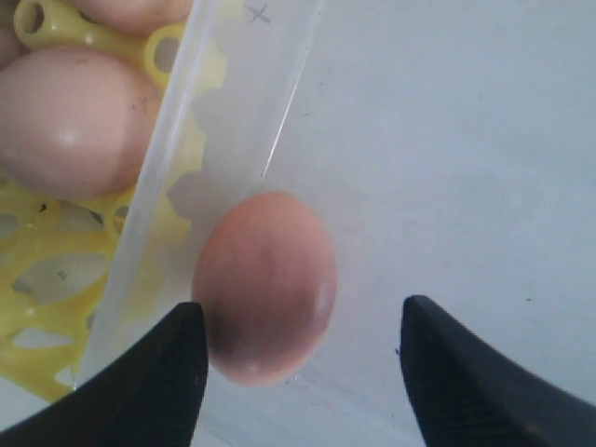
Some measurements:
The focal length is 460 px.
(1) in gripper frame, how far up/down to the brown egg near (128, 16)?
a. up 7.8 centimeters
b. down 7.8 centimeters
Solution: a. up 7.8 centimeters
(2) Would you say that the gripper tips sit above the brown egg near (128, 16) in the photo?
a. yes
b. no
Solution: b. no
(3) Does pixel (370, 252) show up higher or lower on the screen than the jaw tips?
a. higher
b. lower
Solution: a. higher
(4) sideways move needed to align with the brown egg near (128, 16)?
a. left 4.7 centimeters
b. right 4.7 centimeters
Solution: a. left 4.7 centimeters
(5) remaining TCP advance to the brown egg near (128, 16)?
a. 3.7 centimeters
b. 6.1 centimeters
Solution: a. 3.7 centimeters
